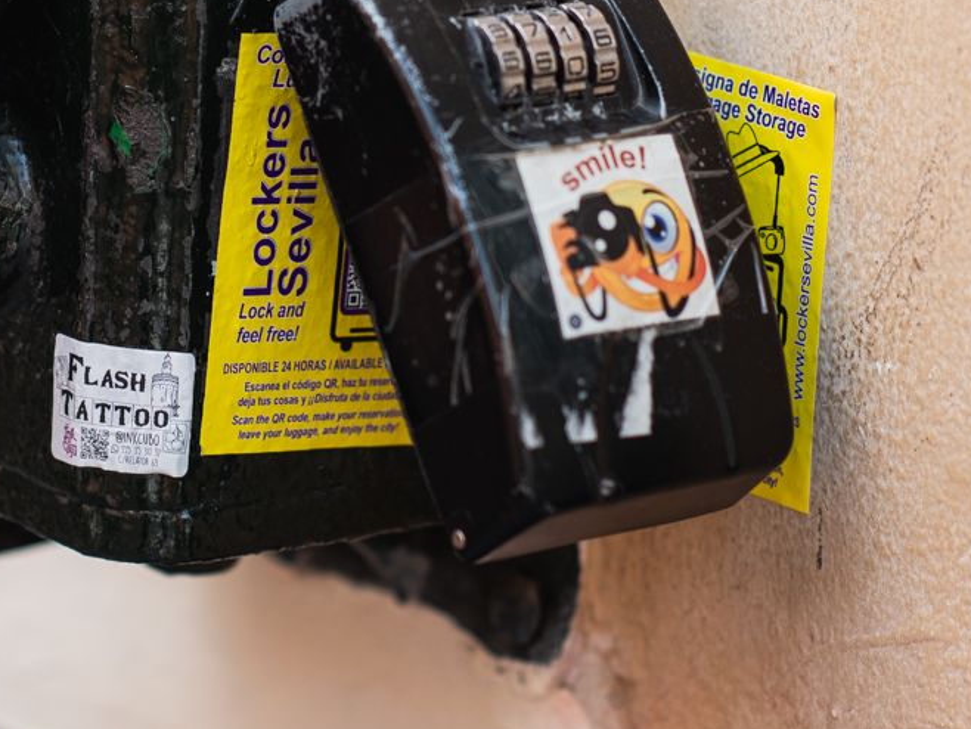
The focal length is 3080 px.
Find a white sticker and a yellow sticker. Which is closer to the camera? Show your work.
White sticker: at (620, 233), depth: about 59.7 cm
Yellow sticker: at (784, 225), depth: about 65.9 cm
Depths: 59.7 < 65.9
Answer: white sticker
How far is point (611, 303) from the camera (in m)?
0.592
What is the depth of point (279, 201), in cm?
64.2
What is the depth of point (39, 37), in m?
0.650
